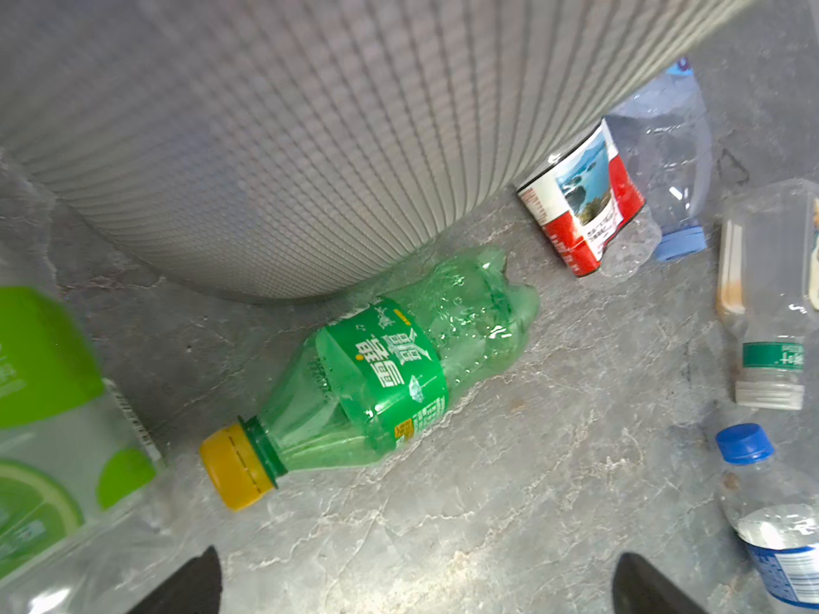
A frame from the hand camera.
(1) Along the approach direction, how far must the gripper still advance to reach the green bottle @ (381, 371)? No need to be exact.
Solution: 0.07 m
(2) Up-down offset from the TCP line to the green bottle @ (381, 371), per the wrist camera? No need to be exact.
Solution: 0.01 m up
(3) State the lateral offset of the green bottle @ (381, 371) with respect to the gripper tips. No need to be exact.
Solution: 0.01 m left
